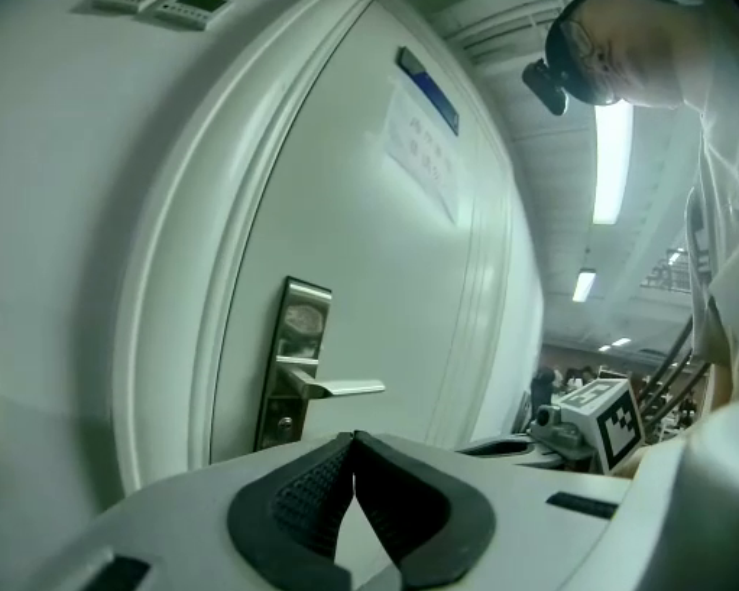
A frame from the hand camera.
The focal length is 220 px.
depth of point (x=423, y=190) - 19 inches
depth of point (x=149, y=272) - 6 inches
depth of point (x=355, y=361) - 14 inches
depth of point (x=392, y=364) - 17 inches
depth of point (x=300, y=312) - 11 inches
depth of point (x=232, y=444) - 8 inches
